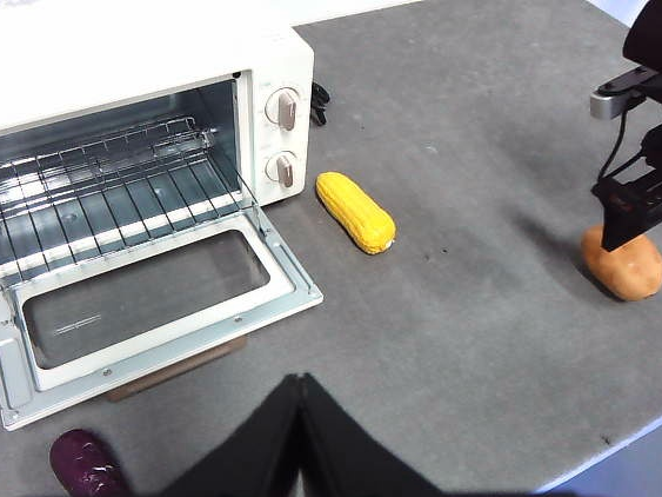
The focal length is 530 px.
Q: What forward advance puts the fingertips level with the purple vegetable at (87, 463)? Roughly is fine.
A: I'd say 9 in.
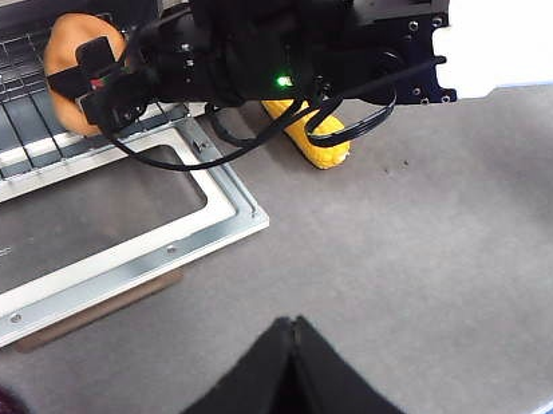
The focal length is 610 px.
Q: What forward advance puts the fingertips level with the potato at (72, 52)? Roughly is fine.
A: I'd say 15 in.
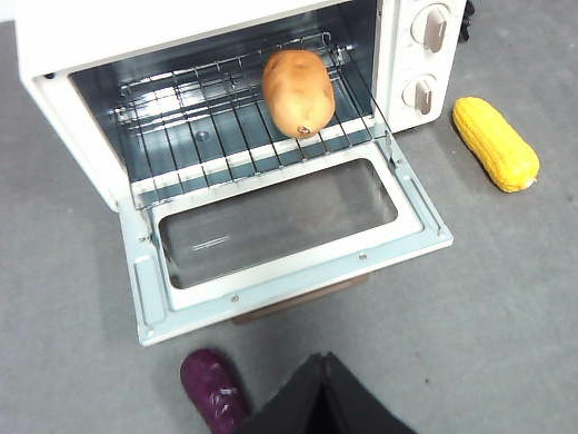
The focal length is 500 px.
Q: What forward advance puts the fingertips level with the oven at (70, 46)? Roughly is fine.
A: I'd say 12 in.
